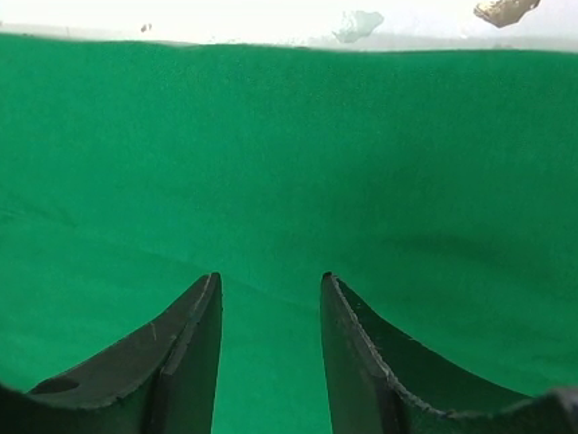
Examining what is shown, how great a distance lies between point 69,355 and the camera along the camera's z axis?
26.6cm

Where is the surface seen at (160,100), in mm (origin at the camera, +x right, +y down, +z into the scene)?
(-47, -43, 193)

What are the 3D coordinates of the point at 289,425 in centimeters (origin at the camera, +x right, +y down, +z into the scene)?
(0.0, 8.7, 21.9)

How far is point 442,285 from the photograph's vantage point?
172 millimetres

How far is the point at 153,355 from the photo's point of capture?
0.284ft

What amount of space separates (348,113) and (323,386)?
0.107 metres

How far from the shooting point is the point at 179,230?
0.679ft

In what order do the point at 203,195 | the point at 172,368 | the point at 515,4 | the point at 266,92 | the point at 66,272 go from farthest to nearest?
the point at 66,272
the point at 203,195
the point at 266,92
the point at 515,4
the point at 172,368

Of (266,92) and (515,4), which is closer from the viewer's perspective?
(515,4)

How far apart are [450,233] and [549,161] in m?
0.034

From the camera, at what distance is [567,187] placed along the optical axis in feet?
0.477

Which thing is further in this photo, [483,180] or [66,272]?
[66,272]

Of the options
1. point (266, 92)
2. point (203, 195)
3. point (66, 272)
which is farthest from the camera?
point (66, 272)

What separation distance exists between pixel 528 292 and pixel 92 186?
169 millimetres

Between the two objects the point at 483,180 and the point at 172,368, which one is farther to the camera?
the point at 483,180

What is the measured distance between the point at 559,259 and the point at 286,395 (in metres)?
0.117

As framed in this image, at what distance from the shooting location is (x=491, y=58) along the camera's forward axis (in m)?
0.144

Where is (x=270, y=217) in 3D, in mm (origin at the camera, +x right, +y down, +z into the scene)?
(-7, 0, 189)

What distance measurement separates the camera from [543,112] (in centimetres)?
14.2

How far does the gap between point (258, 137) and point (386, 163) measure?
0.045 meters

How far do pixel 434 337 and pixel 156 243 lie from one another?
11.4 centimetres

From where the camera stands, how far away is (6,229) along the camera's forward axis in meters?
0.254

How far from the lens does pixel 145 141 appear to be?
0.657ft
